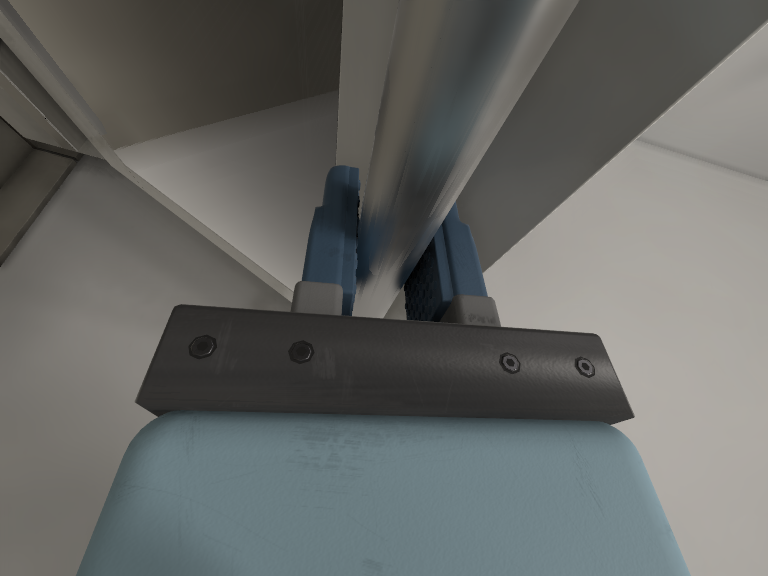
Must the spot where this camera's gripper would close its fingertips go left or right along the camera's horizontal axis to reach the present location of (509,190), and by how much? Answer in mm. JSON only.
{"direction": "right", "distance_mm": 48}

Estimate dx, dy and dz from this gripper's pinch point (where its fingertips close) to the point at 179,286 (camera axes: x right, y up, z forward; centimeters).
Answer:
(-37.4, -2.7, 46.8)

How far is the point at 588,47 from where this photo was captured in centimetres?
8.0

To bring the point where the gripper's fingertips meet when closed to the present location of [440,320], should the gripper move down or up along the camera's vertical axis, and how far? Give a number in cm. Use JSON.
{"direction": "down", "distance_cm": 3.9}

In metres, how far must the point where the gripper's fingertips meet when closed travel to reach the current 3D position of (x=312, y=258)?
0.052

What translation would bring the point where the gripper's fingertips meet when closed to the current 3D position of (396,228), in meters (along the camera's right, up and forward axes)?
(0.003, -0.015, -0.050)

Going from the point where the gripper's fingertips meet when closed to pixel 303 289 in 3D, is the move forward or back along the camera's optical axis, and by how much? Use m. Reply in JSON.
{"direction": "back", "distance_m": 0.051}

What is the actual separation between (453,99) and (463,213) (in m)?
0.107

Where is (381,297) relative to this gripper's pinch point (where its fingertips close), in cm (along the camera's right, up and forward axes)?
(-0.1, -3.3, -0.5)

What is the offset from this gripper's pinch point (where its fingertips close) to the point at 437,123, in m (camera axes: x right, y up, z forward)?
(0.008, -0.005, -0.078)

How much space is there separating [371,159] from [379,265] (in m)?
0.035

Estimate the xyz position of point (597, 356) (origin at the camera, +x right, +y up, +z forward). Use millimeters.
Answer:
(48, -16, 74)

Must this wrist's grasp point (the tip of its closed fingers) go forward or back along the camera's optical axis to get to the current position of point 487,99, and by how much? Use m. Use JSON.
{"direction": "back", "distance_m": 0.083}

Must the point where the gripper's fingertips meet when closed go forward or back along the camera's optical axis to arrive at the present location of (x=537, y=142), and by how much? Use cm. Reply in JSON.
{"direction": "back", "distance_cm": 2.3}

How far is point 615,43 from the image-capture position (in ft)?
0.251

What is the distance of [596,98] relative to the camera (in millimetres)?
87

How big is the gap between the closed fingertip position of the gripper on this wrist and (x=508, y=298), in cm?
63.8

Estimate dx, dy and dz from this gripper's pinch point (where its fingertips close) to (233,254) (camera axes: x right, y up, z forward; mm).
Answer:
(-242, 24, 397)

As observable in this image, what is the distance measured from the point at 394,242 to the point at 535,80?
6.2cm

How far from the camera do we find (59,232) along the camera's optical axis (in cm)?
59.4
